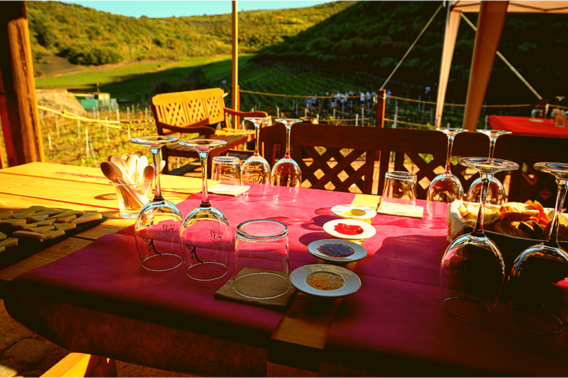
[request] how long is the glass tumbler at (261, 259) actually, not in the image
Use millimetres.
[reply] around 106 millimetres
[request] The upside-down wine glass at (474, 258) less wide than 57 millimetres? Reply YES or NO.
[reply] NO
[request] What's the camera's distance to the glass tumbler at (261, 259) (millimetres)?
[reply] around 651 millimetres
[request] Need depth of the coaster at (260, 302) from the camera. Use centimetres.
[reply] around 59.0 centimetres
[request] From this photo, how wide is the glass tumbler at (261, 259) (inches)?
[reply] around 2.8 inches
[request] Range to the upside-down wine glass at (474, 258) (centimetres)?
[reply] around 61.5 centimetres
